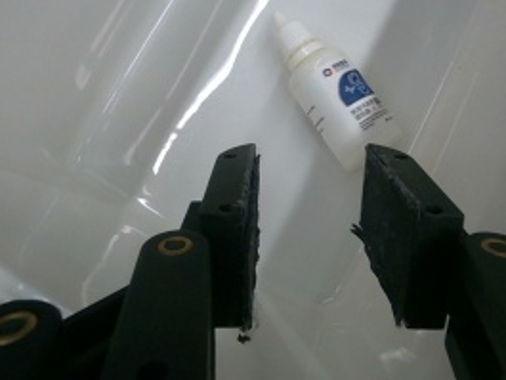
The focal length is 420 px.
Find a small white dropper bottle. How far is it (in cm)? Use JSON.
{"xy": [338, 98], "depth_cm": 19.7}
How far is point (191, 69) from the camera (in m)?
0.22
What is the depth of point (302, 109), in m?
0.21
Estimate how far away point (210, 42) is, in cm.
22.3
